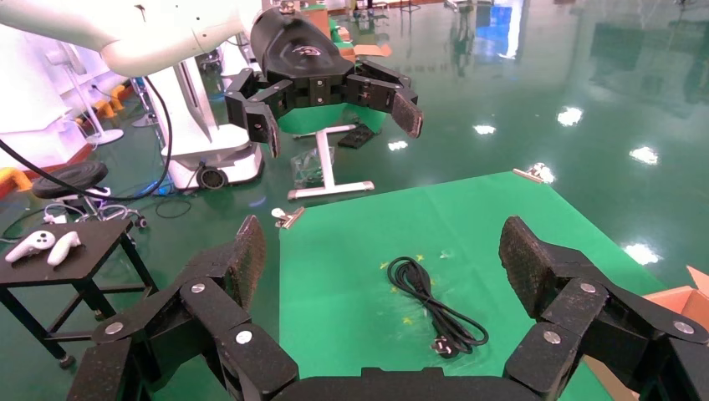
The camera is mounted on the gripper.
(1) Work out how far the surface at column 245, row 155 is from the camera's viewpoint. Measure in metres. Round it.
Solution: ~0.96 m.
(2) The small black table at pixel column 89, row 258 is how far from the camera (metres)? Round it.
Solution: ~0.53 m.
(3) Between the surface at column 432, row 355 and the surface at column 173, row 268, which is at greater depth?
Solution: The surface at column 173, row 268.
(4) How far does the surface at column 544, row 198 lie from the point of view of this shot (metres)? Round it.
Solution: ~0.76 m.
